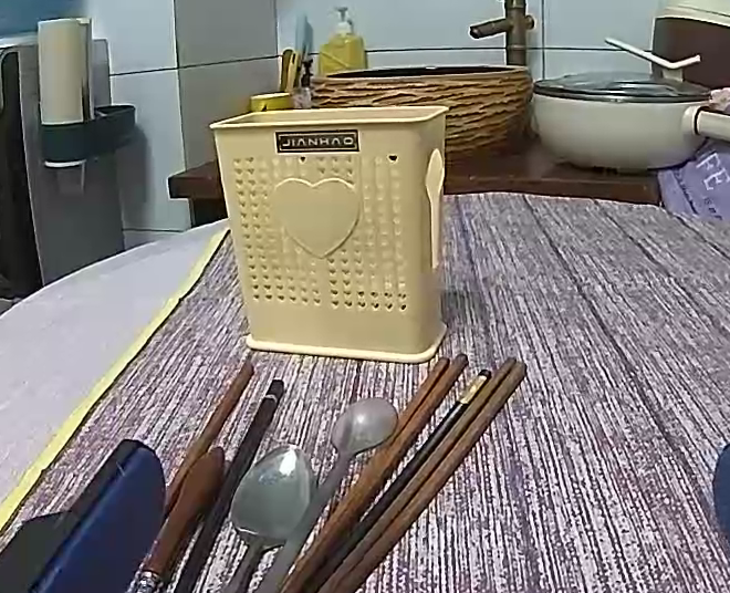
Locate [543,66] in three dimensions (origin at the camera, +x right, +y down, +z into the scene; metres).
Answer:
(0.363, -0.471, 1.310)

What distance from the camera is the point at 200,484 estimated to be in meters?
0.309

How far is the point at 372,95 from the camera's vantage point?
1.006 metres

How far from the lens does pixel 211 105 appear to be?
4.089 ft

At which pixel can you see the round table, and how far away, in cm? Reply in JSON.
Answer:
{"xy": [657, 417], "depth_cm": 34.3}

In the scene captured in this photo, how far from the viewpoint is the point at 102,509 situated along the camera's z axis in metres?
0.091

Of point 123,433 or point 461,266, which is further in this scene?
point 461,266

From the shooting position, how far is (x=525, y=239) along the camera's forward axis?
2.175 feet

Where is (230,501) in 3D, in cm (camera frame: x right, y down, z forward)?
(-6.5, 9.8, 31.2)

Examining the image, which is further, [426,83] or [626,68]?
[626,68]

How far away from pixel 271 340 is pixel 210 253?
0.220 metres

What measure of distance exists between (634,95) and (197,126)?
2.511 feet

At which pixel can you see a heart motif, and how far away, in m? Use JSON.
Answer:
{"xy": [333, 235], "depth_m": 0.419}

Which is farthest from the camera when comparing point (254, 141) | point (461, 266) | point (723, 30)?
point (723, 30)

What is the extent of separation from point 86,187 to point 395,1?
742 mm

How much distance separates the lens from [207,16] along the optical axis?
119.0 centimetres

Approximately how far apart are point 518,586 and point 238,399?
0.215m

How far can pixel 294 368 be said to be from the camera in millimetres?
442

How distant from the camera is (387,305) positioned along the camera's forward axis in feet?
1.409
